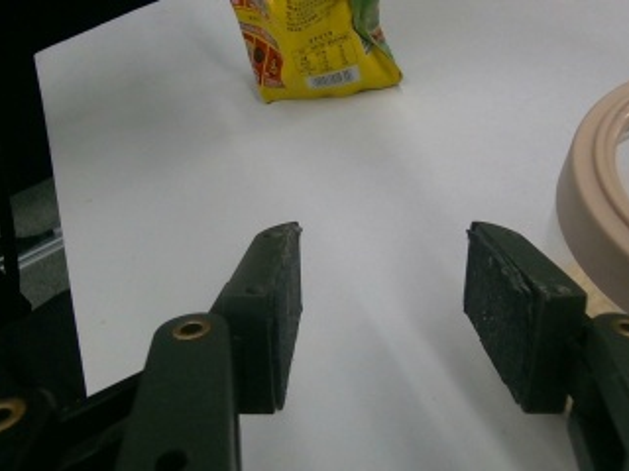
Could you estimate how far pixel column 114, row 46 is from the camera? A rough figure will do.
around 41 centimeters
Could you estimate how far pixel column 230, row 140 is from the camera? A rough figure will do.
around 29 centimeters
Could you estimate how far pixel column 470, row 87 is from the camera? A rough figure will do.
around 26 centimeters
Could you estimate how far pixel column 484, row 248 is from the camera? A rough figure will do.
around 9 centimeters
Could you estimate how far pixel column 280, row 291 is from the camera? A rough figure will do.
around 8 centimeters
